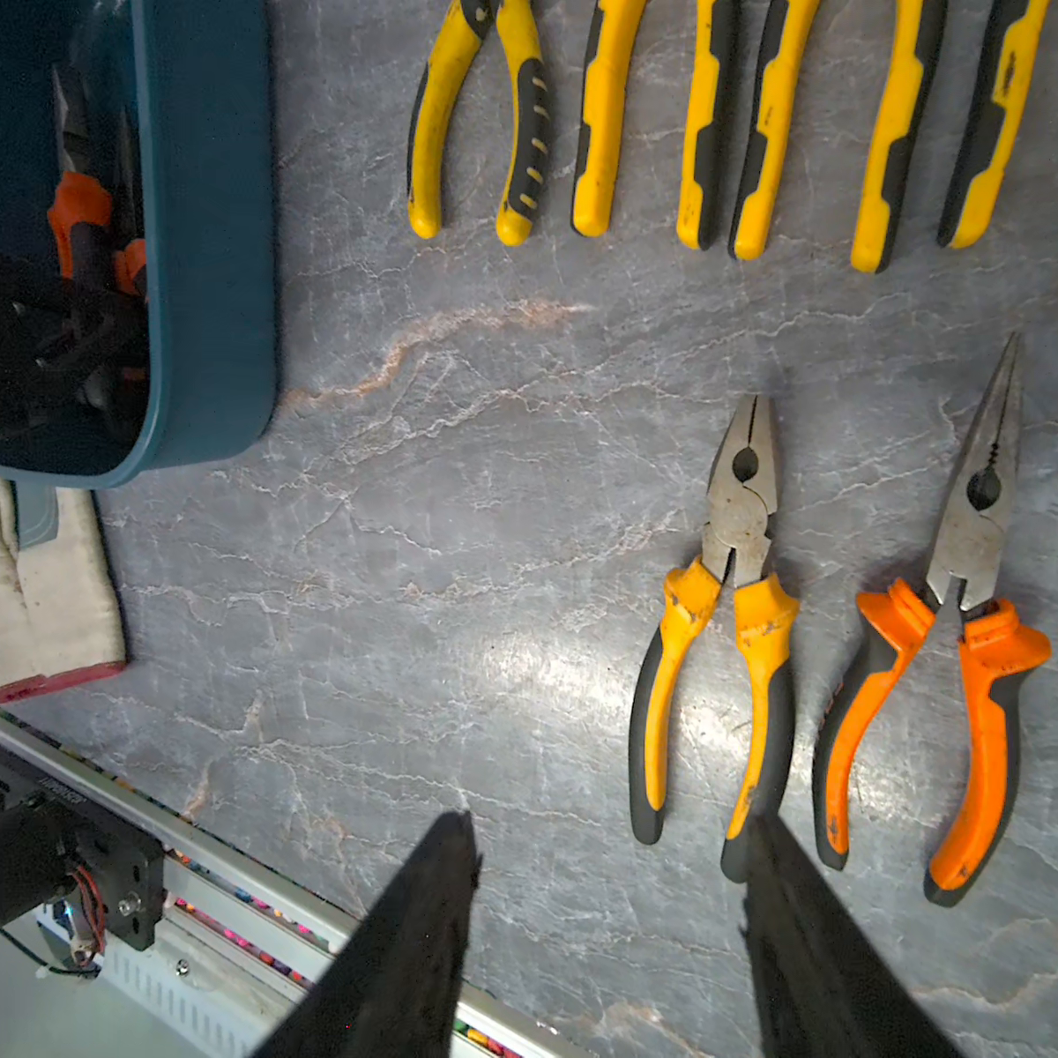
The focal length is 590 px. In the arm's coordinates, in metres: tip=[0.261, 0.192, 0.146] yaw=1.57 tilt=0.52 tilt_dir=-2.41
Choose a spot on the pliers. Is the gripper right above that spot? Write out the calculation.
Pliers: pixel (734, 563)
Going straight down, the gripper lands at: (735, 629)
Offset right in the picture ~ 0.001 m
Offset up in the picture ~ 0.026 m
Picture right, in the arm's axes = (cos(yaw), sin(yaw)) = (cos(1.57), sin(1.57)) = (0.001, 1.000)
Picture up, in the arm's axes = (-sin(yaw), cos(yaw)) = (-1.000, 0.001)
Move = offset right * picture right + offset up * picture up = 0.001 * (0.001, 1.000) + 0.026 * (-1.000, 0.001) = (-0.026, 0.001) m
Goal = tip + move = (0.261, 0.192) + (-0.026, 0.001) = (0.235, 0.193) m
Distance to move = sqrt((-0.026)**2 + 0.001**2) = 0.026 m
Lined up (within 0.02 m)? 0.026 >= 0.02, so no
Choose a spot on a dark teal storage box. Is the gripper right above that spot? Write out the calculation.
Dark teal storage box: pixel (182, 53)
Going straight down, the gripper lands at: (735, 629)
Offset right in the picture ~ -0.211 m
Offset up in the picture ~ 0.205 m
Picture right, in the arm's axes = (cos(yaw), sin(yaw)) = (cos(1.57), sin(1.57)) = (0.001, 1.000)
Picture up, in the arm's axes = (-sin(yaw), cos(yaw)) = (-1.000, 0.001)
Move = offset right * picture right + offset up * picture up = -0.211 * (0.001, 1.000) + 0.205 * (-1.000, 0.001) = (-0.205, -0.211) m
Goal = tip + move = (0.261, 0.192) + (-0.205, -0.211) = (0.056, -0.019) m
Distance to move = sqrt((-0.205)**2 + (-0.211)**2) = 0.294 m
Lined up (within 0.02 m)? 0.294 >= 0.02, so no
